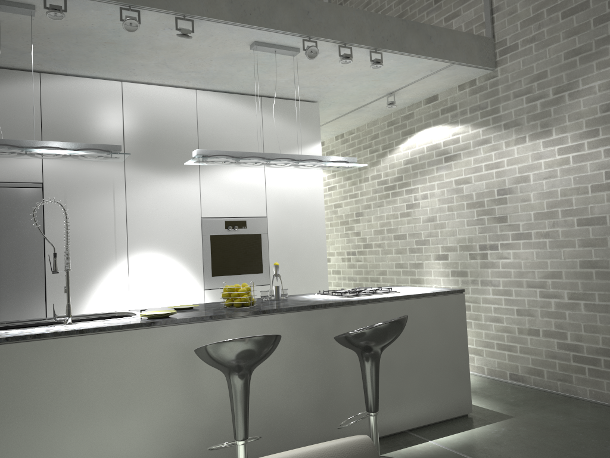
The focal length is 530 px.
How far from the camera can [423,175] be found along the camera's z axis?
6.02 metres

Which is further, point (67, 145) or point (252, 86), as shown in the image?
point (252, 86)

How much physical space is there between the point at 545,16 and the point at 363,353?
11.4 feet

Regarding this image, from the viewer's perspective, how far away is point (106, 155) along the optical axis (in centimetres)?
354

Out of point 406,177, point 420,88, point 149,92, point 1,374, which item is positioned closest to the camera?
point 1,374

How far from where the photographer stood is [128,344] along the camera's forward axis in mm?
2920

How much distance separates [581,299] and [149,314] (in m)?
3.44

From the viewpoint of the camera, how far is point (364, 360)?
10.1 ft

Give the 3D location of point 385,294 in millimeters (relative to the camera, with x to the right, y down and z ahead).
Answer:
(611, 497, 4026)

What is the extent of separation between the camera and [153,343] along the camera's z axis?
299 cm

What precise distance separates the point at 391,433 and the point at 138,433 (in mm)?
1763

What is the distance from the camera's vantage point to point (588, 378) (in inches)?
171

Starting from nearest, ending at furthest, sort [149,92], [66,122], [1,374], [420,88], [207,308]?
[1,374], [207,308], [66,122], [149,92], [420,88]

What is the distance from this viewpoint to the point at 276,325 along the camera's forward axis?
336 centimetres

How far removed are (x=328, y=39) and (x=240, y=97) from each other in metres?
1.50

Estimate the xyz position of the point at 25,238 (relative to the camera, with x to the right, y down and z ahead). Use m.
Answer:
(-2.30, 0.08, 4.36)

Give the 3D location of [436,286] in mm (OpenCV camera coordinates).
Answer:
(1465, 638, 5864)

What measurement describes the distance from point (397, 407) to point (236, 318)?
4.60ft

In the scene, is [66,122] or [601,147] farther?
[66,122]

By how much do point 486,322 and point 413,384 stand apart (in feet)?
5.72

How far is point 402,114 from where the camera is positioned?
20.7 ft

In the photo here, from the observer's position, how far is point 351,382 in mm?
3598

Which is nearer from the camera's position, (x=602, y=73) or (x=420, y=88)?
(x=602, y=73)
